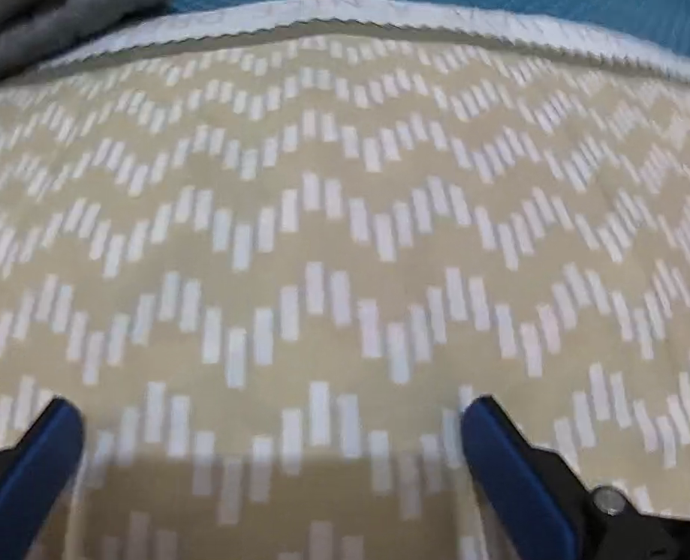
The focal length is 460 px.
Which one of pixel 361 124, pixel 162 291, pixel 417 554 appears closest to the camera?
pixel 417 554

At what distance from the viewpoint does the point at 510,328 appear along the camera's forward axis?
0.388 ft

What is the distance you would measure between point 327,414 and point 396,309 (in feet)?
0.11

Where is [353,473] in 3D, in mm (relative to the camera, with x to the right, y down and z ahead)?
(3, 41, 94)

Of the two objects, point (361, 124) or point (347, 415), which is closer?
point (347, 415)

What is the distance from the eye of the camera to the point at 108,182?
0.14 meters

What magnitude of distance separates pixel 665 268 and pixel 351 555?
136 millimetres

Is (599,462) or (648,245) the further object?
(648,245)

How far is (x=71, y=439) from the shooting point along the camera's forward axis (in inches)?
3.35

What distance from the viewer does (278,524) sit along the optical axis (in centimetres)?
8.6

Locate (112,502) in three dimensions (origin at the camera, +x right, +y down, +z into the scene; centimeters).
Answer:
(-4.9, 4.9, 8.4)

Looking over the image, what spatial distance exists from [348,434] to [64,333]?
3.08 inches

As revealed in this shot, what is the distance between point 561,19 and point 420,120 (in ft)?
0.68

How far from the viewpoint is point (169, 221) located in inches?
5.25

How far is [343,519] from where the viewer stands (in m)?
0.09

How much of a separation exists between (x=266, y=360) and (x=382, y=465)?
0.121ft

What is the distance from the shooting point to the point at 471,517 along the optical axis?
0.09m

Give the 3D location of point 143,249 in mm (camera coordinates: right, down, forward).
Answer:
(-58, -9, 126)

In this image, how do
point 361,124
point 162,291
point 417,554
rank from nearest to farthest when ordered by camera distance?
point 417,554 < point 162,291 < point 361,124

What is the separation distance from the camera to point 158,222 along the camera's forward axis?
0.13 m

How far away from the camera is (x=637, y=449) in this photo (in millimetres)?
99

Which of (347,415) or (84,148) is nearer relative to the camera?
(347,415)
